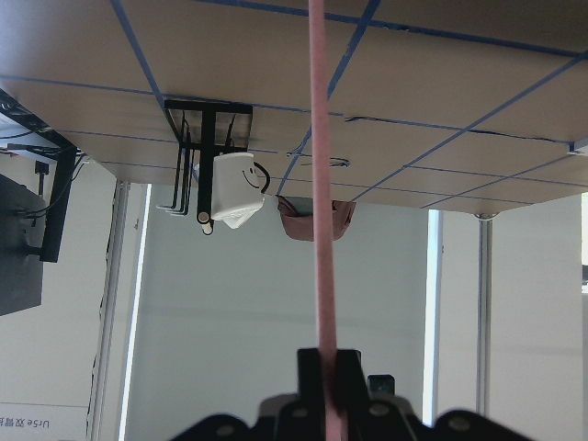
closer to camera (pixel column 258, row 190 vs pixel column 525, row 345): Pixel column 258, row 190
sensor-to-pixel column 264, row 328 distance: 242 centimeters
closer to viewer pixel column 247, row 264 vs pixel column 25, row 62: Pixel column 25, row 62
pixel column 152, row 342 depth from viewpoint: 236 centimeters
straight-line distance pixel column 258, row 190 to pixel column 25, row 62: 35 centimeters
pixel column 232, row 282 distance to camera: 244 centimeters
